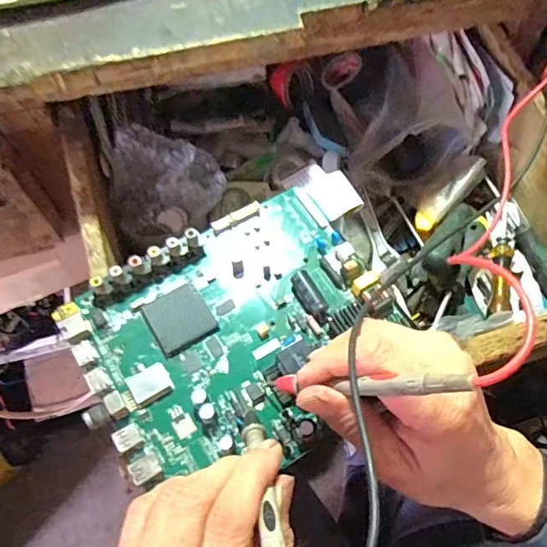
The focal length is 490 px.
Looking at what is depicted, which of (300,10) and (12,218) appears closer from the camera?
(300,10)

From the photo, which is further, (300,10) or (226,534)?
(300,10)

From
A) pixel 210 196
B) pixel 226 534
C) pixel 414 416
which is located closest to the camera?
pixel 226 534

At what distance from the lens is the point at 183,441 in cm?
29.2

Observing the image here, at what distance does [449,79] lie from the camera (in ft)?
1.464

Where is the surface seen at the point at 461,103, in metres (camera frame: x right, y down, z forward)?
(0.168, -0.152, 0.438)

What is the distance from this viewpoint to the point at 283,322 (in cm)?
32.9

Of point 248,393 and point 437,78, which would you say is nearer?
point 248,393

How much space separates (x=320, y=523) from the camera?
0.427 metres

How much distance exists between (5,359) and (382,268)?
0.663 metres

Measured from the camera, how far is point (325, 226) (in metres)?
0.364

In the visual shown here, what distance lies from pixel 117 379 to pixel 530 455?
0.259 m

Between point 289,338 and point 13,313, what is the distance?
65.1 cm

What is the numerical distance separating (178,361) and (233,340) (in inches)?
1.51

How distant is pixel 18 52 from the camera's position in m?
0.317

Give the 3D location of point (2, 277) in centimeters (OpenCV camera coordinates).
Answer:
(-38.4, 0.6, 70.6)

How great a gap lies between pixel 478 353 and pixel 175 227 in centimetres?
26.2

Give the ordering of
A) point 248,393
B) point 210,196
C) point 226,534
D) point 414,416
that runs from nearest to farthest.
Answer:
1. point 226,534
2. point 414,416
3. point 248,393
4. point 210,196

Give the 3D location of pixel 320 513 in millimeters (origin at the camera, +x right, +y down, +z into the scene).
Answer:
(42, 219, 431)

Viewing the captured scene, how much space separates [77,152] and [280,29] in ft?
0.607

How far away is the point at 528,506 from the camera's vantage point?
10.15 inches

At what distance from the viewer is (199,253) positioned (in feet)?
1.163

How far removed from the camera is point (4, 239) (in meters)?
0.459
